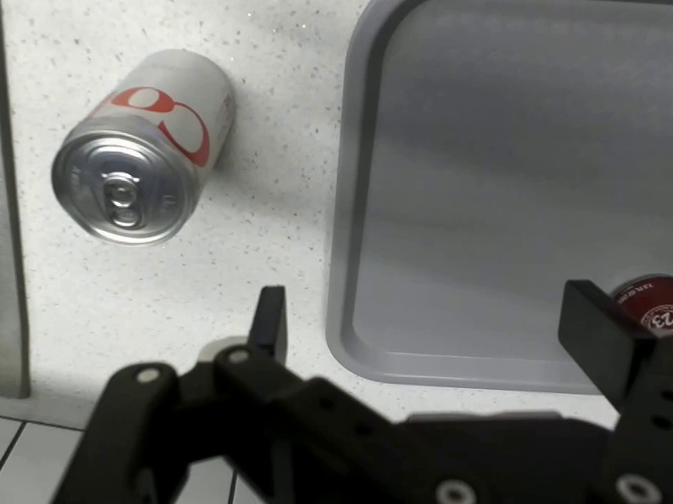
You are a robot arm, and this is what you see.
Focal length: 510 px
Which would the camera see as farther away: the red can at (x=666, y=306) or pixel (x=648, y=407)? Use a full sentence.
Checking the red can at (x=666, y=306) against pixel (x=648, y=407), the farther from the camera turns out to be the red can at (x=666, y=306).
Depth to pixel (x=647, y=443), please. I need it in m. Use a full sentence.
The distance between the lens and pixel (x=647, y=443) is 0.079 m.
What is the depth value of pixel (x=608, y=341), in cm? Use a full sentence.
Seen from the camera, pixel (x=608, y=341) lies at a depth of 13.4 cm.
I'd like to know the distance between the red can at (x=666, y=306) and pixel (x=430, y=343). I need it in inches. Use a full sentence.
The segment joining the red can at (x=666, y=306) and pixel (x=430, y=343) has a length of 6.3 in.
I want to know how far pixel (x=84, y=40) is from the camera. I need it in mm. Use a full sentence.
Pixel (x=84, y=40) lies at roughly 267 mm from the camera.
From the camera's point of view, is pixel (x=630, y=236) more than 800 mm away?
nope
